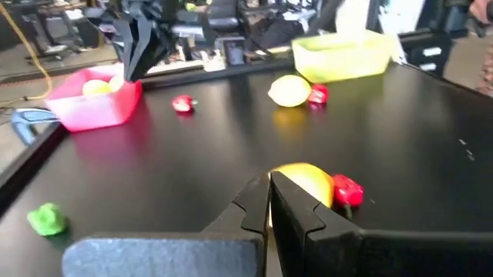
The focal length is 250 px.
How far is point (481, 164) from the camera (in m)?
0.29
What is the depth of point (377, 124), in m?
0.38
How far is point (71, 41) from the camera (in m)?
4.64
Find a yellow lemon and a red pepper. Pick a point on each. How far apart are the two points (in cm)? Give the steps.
Yellow lemon: pixel (303, 173), depth ≈ 22.9 cm
Red pepper: pixel (348, 193), depth ≈ 24.6 cm
Difference in the image plane ≈ 5.3 cm
Depth difference = 24.6 − 22.9 = 1.7 cm
Straight-line distance = √(difference in the image plane² + depth difference²) = √(5.3² + 1.7²) = 5.6 cm
